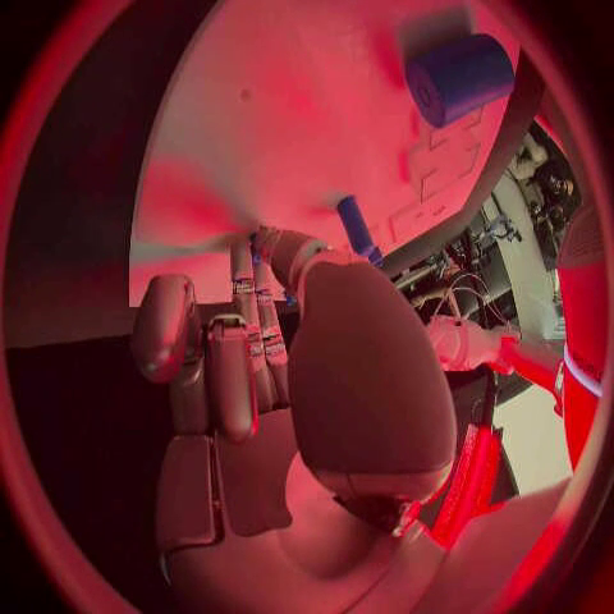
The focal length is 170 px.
| the peg located at (357, 229) depth from viewpoint | 11.6 cm |
| pixel (225, 212) depth from viewpoint | 9.8 cm |
| pixel (431, 147) depth from viewpoint | 8.6 cm |
